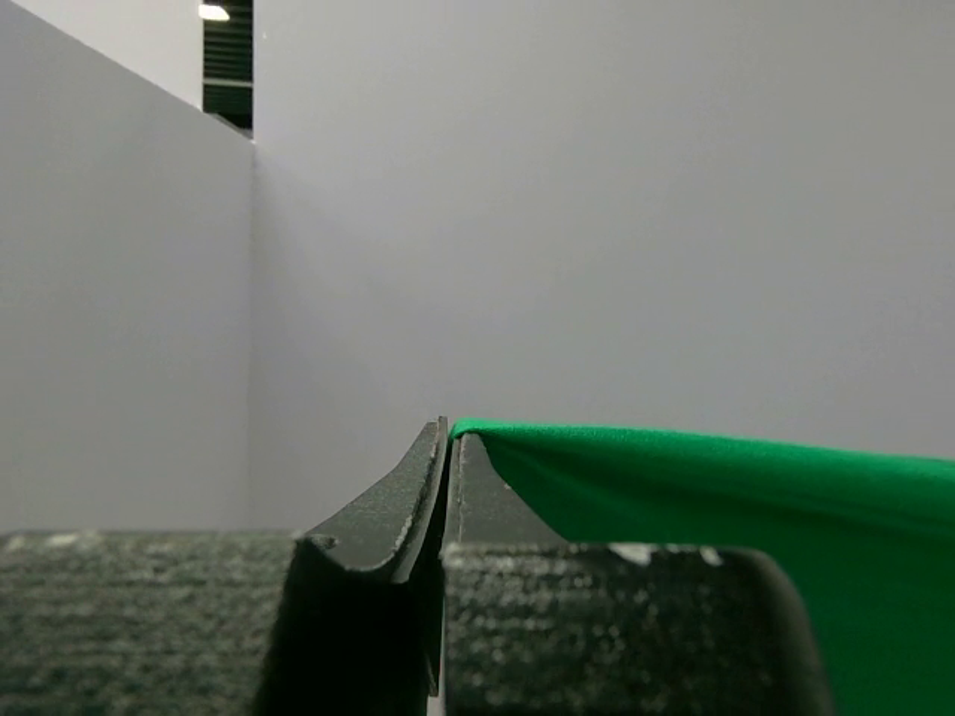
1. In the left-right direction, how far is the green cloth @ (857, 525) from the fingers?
0.101 m to the right
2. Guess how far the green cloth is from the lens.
0.144 m
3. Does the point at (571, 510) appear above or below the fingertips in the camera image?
below
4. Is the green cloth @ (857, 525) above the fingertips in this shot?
no
